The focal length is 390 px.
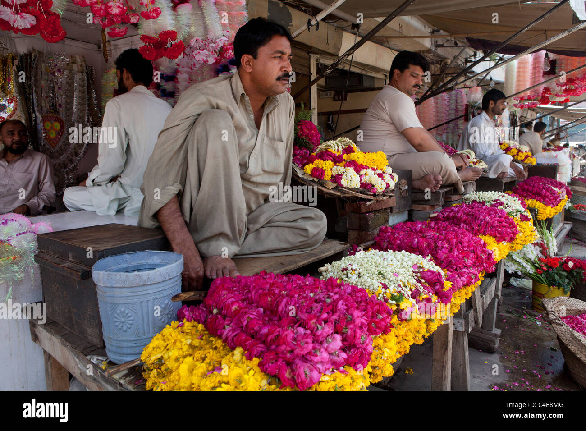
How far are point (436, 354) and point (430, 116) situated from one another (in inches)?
309

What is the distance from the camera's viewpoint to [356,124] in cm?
877

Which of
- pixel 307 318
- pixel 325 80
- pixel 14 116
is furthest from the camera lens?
pixel 325 80

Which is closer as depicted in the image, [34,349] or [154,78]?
[34,349]

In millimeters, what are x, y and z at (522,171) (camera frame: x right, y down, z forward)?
(3926, -745, 6738)

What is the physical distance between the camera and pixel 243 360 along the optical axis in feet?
4.16

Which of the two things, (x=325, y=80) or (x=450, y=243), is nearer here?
(x=450, y=243)

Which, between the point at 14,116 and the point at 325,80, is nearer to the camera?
the point at 14,116

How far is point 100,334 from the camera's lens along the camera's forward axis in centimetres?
169

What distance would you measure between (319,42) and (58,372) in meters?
5.11

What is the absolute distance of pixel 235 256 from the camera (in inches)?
97.3

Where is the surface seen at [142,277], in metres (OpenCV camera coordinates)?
(-0.57, 0.24, 1.48)

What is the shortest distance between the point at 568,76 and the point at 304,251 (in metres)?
10.7

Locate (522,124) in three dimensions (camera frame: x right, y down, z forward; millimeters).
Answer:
(9514, -3782, 16297)

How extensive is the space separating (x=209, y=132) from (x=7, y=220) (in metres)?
1.32

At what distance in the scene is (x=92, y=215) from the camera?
3.27 m

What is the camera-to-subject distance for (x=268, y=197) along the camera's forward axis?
9.05ft

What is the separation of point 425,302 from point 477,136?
5.55 metres

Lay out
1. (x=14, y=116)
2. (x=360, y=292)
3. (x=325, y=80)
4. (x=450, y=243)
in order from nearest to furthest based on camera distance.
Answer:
(x=360, y=292) → (x=450, y=243) → (x=14, y=116) → (x=325, y=80)

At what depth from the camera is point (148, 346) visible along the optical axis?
142cm

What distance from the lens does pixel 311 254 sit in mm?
2553

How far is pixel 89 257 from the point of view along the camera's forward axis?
1671 mm

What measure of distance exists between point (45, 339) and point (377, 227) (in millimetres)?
2472
